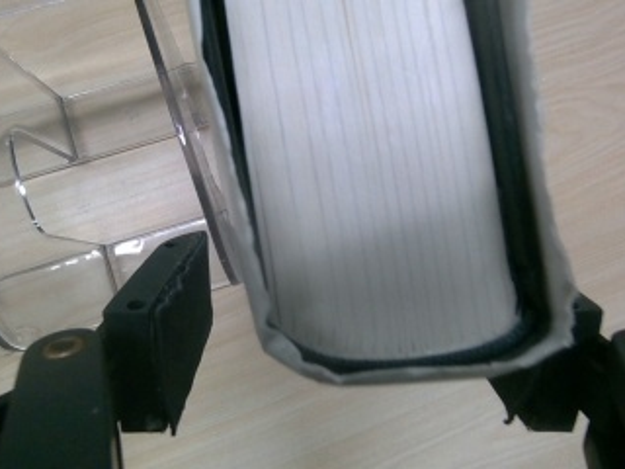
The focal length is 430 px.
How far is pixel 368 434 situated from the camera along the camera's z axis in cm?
26.8

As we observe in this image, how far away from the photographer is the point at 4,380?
0.783 ft

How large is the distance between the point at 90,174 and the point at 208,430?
172 mm

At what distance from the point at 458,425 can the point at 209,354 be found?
165 millimetres

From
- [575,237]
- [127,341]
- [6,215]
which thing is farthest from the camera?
[575,237]

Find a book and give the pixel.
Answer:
(375,186)

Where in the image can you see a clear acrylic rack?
(22, 165)

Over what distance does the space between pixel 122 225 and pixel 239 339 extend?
0.100 metres

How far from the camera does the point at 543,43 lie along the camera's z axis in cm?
29.6

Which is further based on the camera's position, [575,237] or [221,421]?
[575,237]

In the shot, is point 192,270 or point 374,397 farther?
point 374,397

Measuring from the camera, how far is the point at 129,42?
10.25 inches

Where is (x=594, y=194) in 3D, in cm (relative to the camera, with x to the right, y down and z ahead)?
(19.0, -2.7, 29.5)

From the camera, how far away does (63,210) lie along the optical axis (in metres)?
0.249

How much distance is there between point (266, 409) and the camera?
26.0cm

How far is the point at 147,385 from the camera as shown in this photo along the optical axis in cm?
7.0

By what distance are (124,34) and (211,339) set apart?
19.9cm

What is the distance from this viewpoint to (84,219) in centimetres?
25.1

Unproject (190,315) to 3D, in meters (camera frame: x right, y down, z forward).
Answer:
(-0.025, 0.017, 0.085)
